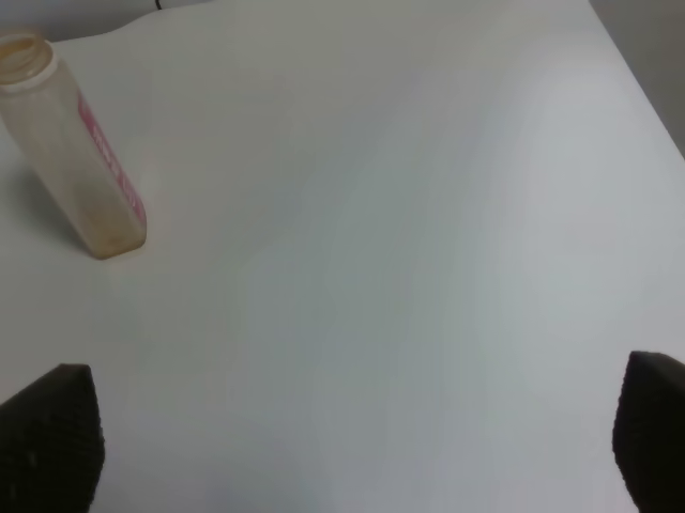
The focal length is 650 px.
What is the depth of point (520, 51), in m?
0.546
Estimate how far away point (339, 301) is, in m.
0.404
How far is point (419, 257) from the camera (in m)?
0.421
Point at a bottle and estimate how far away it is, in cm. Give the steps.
Location: (48, 118)
Endpoints: (29, 162), (97, 124)
Size in pixels = √((97 - 29)² + (162 - 124)²) = 78 px
Actual size ≈ 4.3 cm
Distance = focal length · actual size / size in pixels = 650 · 4.3 / 78 = 35.8 cm
